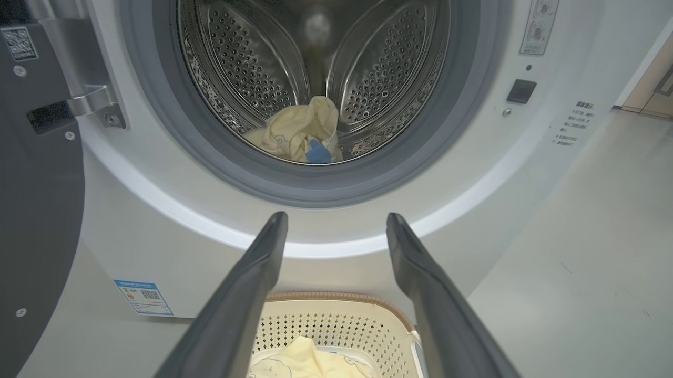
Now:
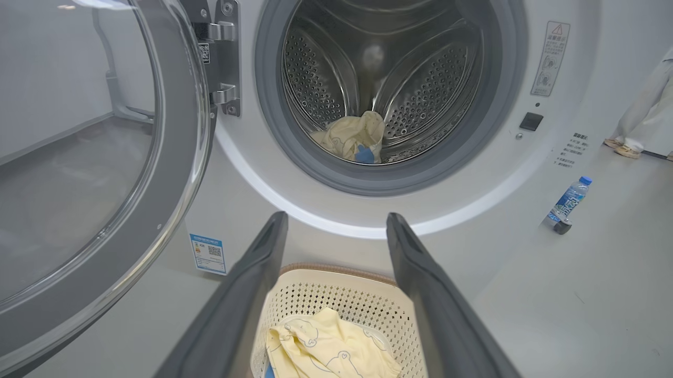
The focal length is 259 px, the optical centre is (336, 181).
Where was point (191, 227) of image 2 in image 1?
[111, 272]
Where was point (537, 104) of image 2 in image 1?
[528, 66]
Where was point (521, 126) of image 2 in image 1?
[509, 98]
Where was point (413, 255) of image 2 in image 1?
on the gripper
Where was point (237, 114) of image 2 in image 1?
[123, 125]
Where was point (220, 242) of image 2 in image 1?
[153, 285]
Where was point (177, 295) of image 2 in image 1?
[118, 350]
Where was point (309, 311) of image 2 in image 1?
[280, 343]
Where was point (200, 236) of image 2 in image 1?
[127, 281]
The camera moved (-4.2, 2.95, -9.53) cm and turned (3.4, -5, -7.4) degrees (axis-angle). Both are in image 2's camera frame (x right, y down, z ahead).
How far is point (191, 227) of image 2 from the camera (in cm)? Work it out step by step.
In image 1: (111, 272)
Lens distortion: too large to triangulate
Depth by eye: about 48.7 cm
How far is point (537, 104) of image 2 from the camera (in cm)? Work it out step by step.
In image 1: (528, 66)
Lens distortion: small
Corrected for the turn = (528, 66) rotated by (-3.4, 5, 7.4) degrees = (574, 104)
Parallax in x = 574 - 537 = 37 px
Pixels from centre = 574 - 336 = 238 px
Depth = (focal length * move right - pixels from centre * move ahead) / parallax = (259 * (-4.2) - 238 * (-9.53)) / 37 = (-1087.8 - (-2268.14)) / 37 = 1180.34 / 37 = 31.9 cm
